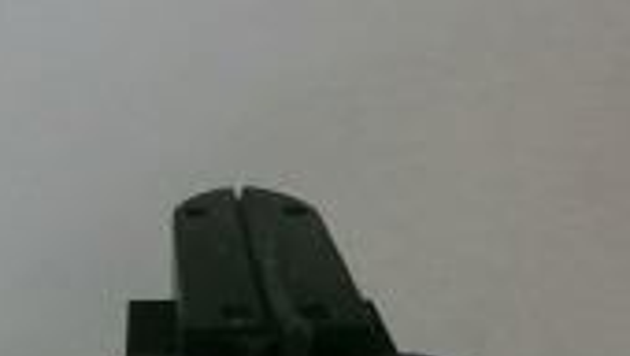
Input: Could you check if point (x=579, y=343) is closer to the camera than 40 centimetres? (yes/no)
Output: Yes.
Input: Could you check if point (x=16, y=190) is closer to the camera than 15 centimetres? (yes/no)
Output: No.
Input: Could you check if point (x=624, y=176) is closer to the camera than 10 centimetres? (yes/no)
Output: No.
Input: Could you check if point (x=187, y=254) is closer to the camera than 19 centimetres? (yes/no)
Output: Yes.
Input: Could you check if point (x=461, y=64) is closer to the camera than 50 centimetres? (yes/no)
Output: Yes.
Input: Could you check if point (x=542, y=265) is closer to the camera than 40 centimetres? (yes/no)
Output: Yes.
